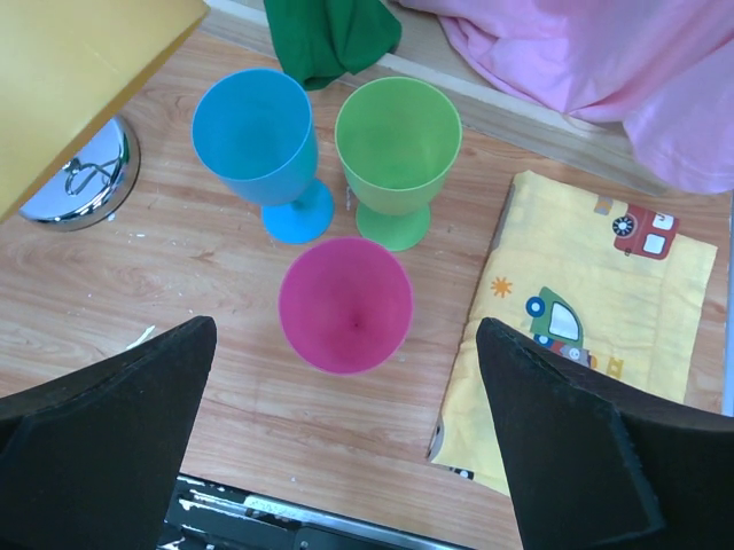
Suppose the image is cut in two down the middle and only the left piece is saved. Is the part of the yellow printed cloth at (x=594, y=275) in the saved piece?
no

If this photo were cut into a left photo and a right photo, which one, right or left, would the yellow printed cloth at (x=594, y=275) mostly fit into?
right

